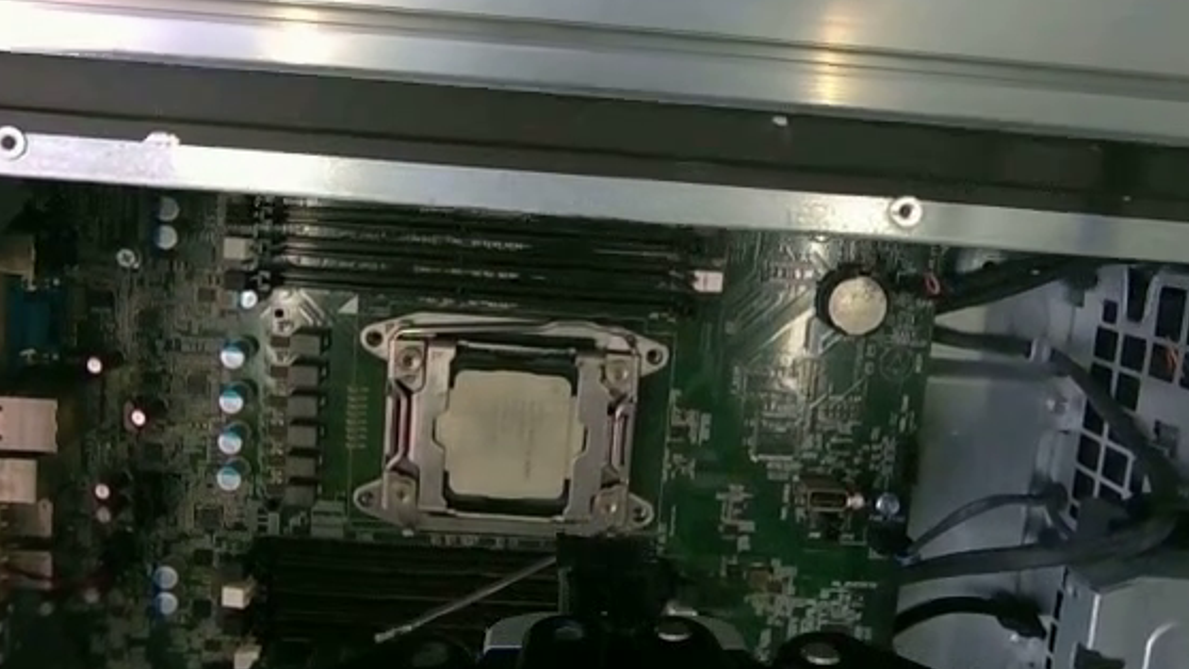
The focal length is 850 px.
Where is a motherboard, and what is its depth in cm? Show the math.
Position in the image: (339, 412)
Endpoints: (53, 465), (901, 516)
Apparent span = sqrt((901 - 53)^2 + (516 - 465)^2) = 850 px
Actual span: about 29.0 cm
Distance = focal length * actual span / apparent span = 850 * 29.0 / 850 = 29.0 cm
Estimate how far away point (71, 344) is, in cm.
28.2
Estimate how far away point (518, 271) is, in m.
0.284
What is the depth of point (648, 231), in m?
0.283
